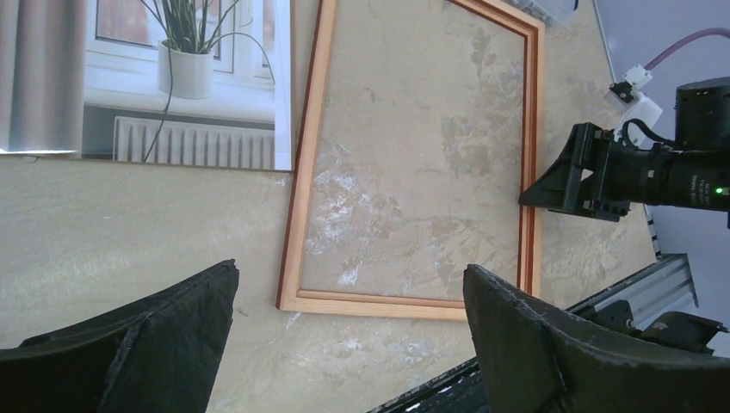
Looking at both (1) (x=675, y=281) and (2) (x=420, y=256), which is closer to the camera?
(2) (x=420, y=256)

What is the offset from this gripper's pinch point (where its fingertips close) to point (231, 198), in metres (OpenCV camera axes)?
(-0.124, -0.035, 0.201)

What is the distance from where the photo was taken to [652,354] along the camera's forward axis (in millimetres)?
63

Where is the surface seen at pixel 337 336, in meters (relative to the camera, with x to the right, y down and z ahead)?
(-0.035, 0.130, 0.378)

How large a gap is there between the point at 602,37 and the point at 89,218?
78.5 cm

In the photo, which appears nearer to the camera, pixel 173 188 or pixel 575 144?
pixel 173 188

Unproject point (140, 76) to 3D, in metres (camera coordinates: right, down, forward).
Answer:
(-0.203, -0.118, 0.324)

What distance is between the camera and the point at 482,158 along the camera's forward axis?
1.602ft

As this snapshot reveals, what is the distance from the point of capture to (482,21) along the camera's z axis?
0.517 meters

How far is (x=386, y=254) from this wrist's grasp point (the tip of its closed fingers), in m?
0.268

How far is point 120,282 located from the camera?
30.5 centimetres

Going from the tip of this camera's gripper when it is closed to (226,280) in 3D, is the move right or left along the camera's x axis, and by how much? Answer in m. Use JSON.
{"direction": "left", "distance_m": 0.044}

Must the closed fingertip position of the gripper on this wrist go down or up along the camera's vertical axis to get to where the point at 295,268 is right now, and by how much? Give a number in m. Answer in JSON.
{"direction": "down", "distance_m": 0.033}

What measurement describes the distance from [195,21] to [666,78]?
0.733m

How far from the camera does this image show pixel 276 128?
0.370m

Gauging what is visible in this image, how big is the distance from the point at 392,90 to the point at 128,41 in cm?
26.6

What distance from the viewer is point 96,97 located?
30.7 centimetres

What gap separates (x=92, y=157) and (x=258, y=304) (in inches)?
7.38

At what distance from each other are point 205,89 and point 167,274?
6.83 inches

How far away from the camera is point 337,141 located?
403 millimetres

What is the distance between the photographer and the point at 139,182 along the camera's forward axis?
12.54 inches

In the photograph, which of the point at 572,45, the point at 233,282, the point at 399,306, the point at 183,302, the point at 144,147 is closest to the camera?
the point at 183,302

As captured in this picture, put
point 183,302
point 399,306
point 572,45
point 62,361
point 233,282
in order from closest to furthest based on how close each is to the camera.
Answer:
point 62,361
point 183,302
point 233,282
point 399,306
point 572,45

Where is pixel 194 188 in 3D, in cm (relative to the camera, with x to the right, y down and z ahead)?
(-16.1, -2.0, 33.7)

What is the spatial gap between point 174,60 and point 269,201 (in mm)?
155

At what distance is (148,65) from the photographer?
1.072 ft

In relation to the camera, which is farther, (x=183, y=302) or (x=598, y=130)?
(x=598, y=130)
